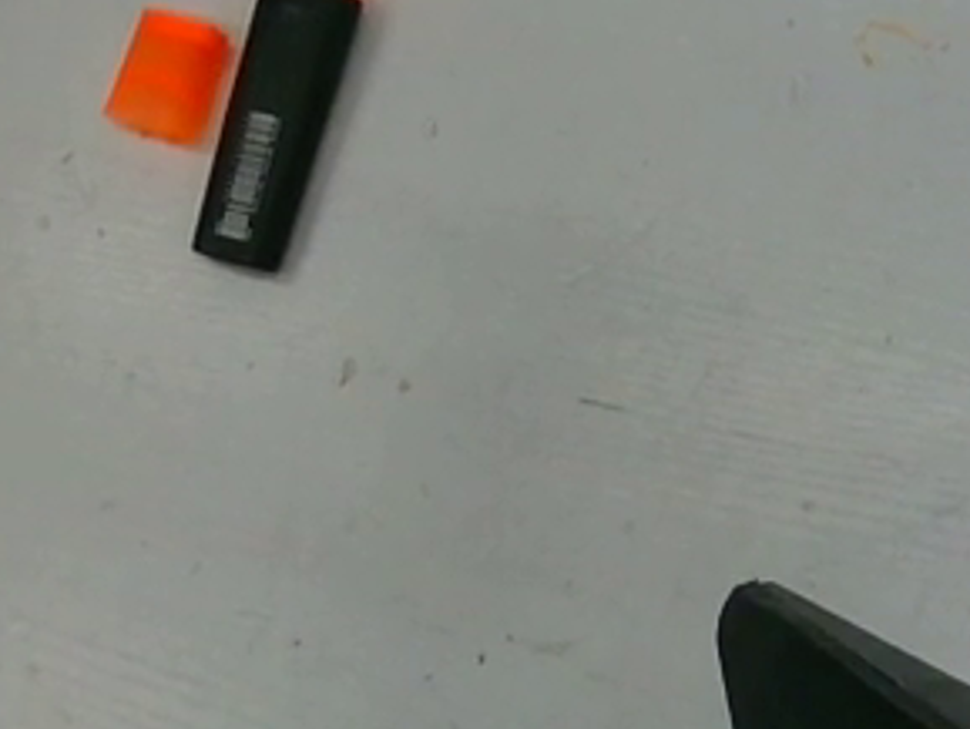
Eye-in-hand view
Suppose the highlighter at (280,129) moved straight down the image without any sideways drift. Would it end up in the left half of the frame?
yes
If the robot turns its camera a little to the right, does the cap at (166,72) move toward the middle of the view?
no
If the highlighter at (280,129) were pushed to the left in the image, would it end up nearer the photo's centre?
no
